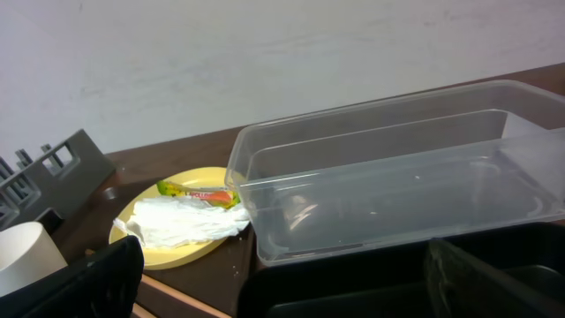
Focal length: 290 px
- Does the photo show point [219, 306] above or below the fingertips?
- In the photo, point [219, 306] is below the fingertips.
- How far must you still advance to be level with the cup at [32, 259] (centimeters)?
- 12.8 centimeters ahead.
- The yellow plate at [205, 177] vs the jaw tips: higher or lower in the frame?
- In the frame, the yellow plate at [205, 177] appears higher than the jaw tips.
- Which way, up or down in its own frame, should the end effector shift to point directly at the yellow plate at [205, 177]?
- To aim directly at the yellow plate at [205, 177], the end effector must shift, in its own frame, down.
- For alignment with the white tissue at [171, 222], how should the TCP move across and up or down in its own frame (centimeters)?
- The in-plane displacement from the gripper axis to the white tissue at [171, 222] amounts to 14.0 centimeters left and 15.6 centimeters down.
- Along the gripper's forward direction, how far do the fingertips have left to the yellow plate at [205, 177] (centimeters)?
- 32.7 centimeters in the pointing direction.
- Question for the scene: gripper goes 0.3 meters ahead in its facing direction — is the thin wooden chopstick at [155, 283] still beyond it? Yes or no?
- No
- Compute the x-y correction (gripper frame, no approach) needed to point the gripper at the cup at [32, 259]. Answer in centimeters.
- The in-plane displacement from the gripper axis to the cup at [32, 259] amounts to 23.2 centimeters left and 12.5 centimeters down.
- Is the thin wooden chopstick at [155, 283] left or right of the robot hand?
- Left!
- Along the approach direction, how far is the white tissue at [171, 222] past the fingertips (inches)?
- The white tissue at [171, 222]: 8.9 inches.
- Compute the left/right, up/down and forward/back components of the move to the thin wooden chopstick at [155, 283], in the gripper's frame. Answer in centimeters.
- You'd move 13.3 centimeters left, 17.7 centimeters down and 14.7 centimeters forward.
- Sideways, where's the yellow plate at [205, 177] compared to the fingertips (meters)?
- It comes to 0.120 meters left.
